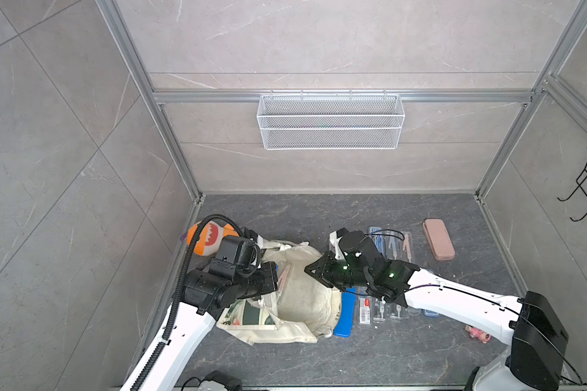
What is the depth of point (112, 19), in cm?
76.2
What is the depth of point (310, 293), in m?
0.890
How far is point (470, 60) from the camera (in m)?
0.874
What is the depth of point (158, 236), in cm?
101.2
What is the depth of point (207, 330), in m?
0.478
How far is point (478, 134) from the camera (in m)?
1.067
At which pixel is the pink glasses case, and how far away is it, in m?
(442, 247), 1.044 m
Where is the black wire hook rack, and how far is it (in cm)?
(585, 183), 78.8 cm
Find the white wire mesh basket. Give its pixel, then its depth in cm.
(351, 117), 92.5 cm
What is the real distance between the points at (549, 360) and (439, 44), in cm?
80.3
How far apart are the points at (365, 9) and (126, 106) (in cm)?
70.3
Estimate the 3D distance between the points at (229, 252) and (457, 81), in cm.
84.2
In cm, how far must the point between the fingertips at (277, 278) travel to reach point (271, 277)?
11.0
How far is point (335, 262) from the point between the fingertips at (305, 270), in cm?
11.0
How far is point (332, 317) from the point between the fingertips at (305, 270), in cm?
16.8
